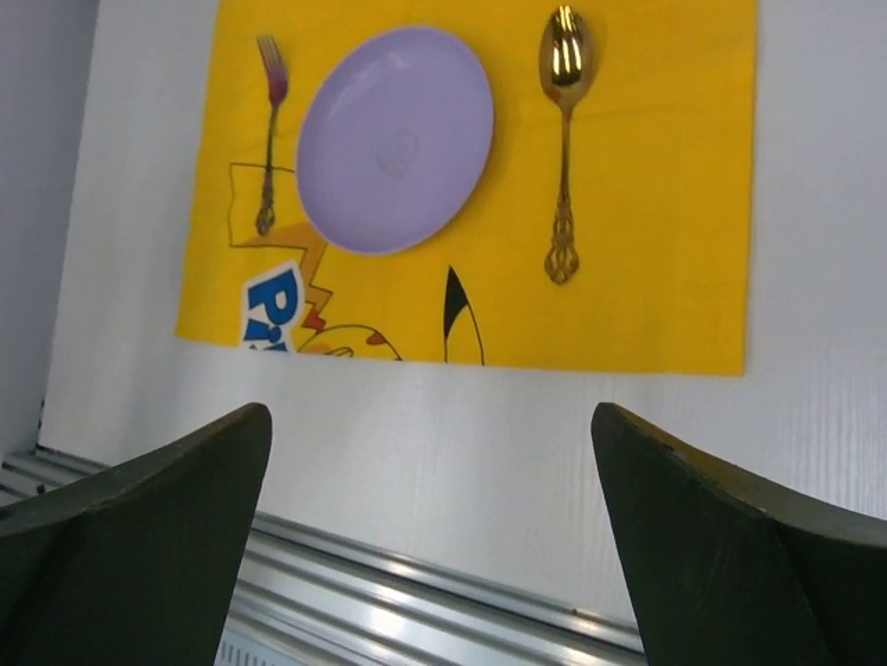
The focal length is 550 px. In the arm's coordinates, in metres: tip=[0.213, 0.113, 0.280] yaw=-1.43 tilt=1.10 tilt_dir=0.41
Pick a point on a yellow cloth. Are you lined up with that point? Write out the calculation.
Yellow cloth: pixel (654, 299)
Going straight down, the gripper lands at: (608, 420)
Error right in the picture ≈ 0.036 m
Error up in the picture ≈ 0.083 m
Picture right, in the arm's axes = (cos(yaw), sin(yaw)) = (cos(-1.43), sin(-1.43)) = (0.140, -0.990)
Picture up, in the arm's axes = (-sin(yaw), cos(yaw)) = (0.990, 0.140)
Move = error right × picture right + error up × picture up = 0.036 × (0.140, -0.990) + 0.083 × (0.990, 0.140) = (0.087, -0.024) m
Target = tip + move = (0.213, 0.113) + (0.087, -0.024) = (0.300, 0.089) m
Distance to move = √(0.087² + (-0.024)²) = 0.090 m
Lined up (within 0.02 m)? 0.090 ≥ 0.02, so no
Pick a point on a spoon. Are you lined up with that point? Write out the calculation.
Spoon: pixel (564, 49)
Going straight down, the gripper lands at: (608, 420)
Error right in the picture ≈ -0.012 m
Error up in the picture ≈ 0.269 m
Picture right, in the arm's axes = (cos(yaw), sin(yaw)) = (cos(-1.43), sin(-1.43)) = (0.140, -0.990)
Picture up, in the arm's axes = (-sin(yaw), cos(yaw)) = (0.990, 0.140)
Move = error right × picture right + error up × picture up = -0.012 × (0.140, -0.990) + 0.269 × (0.990, 0.140) = (0.265, 0.050) m
Target = tip + move = (0.213, 0.113) + (0.265, 0.050) = (0.478, 0.163) m
Distance to move = √(0.265² + 0.050²) = 0.270 m
Lined up (within 0.02 m)? 0.270 ≥ 0.02, so no
